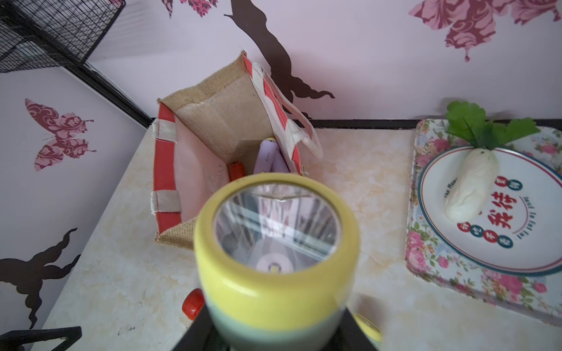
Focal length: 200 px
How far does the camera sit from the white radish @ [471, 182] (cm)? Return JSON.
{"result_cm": 31.6}

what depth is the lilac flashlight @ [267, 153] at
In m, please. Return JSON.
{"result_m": 0.446}

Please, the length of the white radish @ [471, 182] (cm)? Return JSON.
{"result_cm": 12.4}

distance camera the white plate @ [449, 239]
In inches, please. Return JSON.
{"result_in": 13.0}

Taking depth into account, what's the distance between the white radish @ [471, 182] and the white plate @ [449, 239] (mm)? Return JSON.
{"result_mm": 96}

